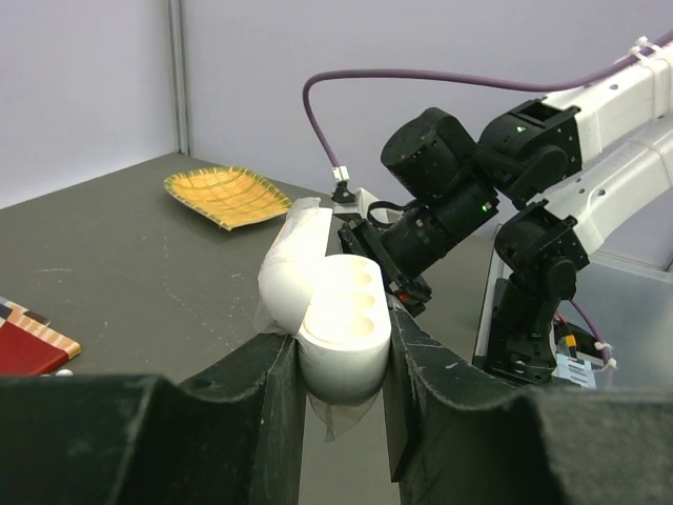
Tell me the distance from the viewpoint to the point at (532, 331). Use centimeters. roughly 47 centimeters
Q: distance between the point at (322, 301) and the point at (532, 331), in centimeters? roughly 44 centimeters
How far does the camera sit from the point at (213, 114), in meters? roughly 0.91 meters
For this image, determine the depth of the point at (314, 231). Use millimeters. roughly 119 millimeters
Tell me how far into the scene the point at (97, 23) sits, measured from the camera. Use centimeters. roughly 70 centimeters
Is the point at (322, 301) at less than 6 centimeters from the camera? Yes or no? no
